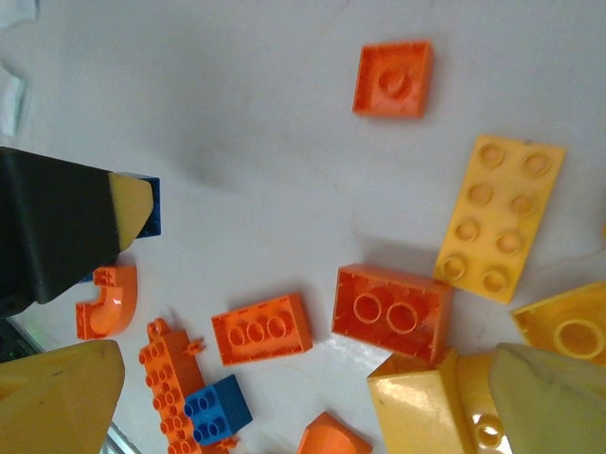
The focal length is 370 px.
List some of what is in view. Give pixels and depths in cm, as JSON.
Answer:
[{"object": "small blue cube", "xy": [217, 409], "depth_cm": 22.4}]

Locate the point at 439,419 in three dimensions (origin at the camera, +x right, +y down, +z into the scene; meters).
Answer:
(0.053, 0.073, 0.141)

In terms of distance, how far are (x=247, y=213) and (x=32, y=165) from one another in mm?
120

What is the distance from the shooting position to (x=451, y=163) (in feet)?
0.542

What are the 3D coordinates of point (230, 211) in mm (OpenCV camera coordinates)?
(-45, -10, 240)

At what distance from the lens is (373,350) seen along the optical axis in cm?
18.8

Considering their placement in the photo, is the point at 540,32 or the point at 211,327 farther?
the point at 211,327

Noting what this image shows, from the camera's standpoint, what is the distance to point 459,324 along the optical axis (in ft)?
0.540

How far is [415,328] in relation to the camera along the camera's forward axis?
0.156 m

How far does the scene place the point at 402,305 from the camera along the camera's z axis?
0.524 feet

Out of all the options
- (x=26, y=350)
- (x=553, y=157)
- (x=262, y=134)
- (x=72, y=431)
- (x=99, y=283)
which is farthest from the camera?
(x=26, y=350)

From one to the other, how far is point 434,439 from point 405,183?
0.109m

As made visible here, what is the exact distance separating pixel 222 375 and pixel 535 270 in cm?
19.5

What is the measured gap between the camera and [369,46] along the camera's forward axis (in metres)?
0.171

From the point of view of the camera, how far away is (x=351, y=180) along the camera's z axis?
0.192m

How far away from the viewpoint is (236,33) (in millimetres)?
233

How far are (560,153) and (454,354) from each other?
3.57 inches

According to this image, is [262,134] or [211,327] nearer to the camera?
[262,134]
